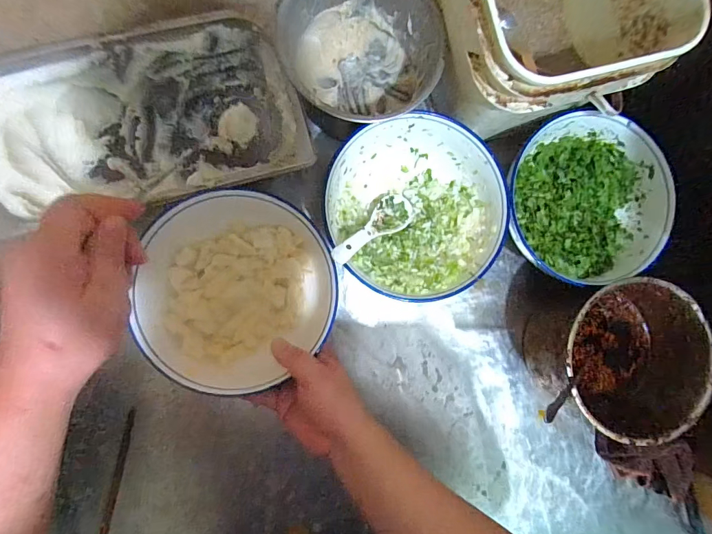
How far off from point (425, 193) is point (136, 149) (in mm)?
350

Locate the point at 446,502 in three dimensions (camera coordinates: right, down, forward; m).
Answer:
(0.083, 0.214, 0.369)

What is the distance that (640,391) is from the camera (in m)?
0.49

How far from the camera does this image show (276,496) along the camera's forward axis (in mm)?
506

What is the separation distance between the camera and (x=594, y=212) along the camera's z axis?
1.666 feet

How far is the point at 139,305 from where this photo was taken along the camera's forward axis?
414 millimetres

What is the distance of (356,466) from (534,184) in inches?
14.90

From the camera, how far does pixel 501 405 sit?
0.53 meters

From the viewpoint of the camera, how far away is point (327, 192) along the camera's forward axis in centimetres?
42.8

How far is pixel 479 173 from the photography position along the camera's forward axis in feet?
1.52

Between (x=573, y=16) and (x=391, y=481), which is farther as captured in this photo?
(x=573, y=16)

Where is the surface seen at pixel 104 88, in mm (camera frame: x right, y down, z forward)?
(-276, -197, 461)

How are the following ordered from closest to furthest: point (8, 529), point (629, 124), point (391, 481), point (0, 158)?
point (8, 529) → point (391, 481) → point (0, 158) → point (629, 124)

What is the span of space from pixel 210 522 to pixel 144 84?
52.3 cm

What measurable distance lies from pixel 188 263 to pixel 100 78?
0.720 ft

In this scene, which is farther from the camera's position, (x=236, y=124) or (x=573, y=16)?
(x=573, y=16)

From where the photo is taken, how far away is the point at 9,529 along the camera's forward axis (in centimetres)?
25.1

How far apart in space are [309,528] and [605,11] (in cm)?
69.4

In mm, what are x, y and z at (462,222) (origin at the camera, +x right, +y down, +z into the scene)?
(128, -53, 483)

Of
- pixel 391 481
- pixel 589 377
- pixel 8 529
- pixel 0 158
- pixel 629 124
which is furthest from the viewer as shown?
pixel 589 377

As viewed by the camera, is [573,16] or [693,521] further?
[693,521]

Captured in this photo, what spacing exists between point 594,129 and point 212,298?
0.48m

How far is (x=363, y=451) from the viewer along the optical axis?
38.1 centimetres
